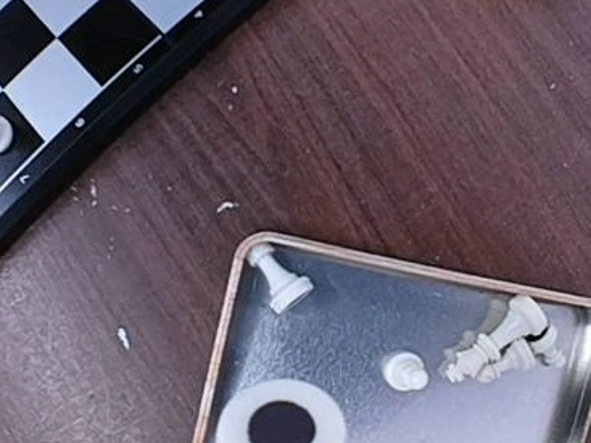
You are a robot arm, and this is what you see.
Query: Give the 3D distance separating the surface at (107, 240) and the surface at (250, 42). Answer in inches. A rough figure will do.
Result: 4 in
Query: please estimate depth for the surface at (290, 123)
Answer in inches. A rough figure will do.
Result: 9 in
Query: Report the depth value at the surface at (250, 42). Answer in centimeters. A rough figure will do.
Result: 22 cm
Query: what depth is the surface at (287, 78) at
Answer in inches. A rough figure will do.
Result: 9 in
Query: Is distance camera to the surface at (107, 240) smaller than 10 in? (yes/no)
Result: yes
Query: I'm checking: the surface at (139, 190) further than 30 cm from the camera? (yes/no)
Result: no
